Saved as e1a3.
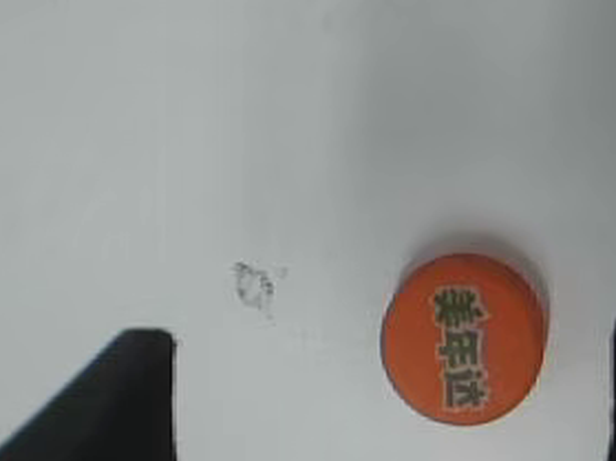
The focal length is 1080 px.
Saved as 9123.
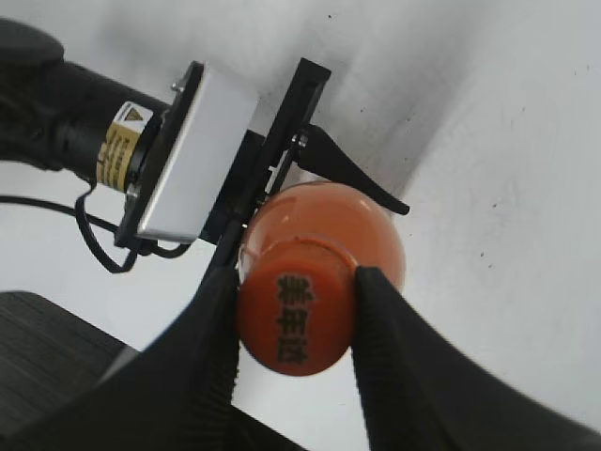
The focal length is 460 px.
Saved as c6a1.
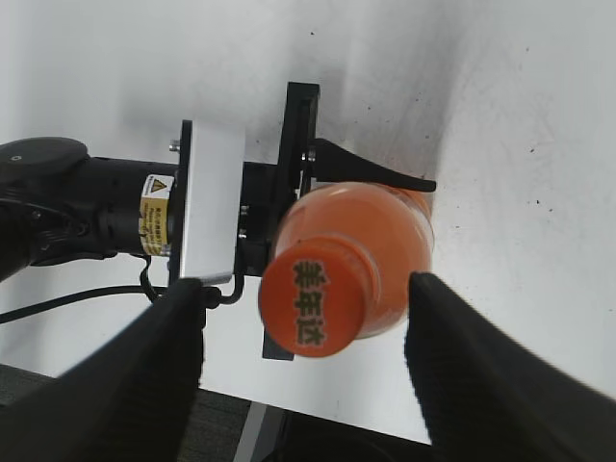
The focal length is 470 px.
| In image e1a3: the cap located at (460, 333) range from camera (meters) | 0.183 |
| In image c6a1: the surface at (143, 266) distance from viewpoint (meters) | 0.403 |
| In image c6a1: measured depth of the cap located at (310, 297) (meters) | 0.121 |
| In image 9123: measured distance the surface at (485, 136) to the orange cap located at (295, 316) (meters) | 0.260 |
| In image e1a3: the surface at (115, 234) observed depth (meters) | 0.209 |
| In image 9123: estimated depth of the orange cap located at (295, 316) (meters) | 0.108 |
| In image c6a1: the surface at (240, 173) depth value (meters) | 0.189 |
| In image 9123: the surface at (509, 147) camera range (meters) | 0.320 |
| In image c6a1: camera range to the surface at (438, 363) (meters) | 0.096 |
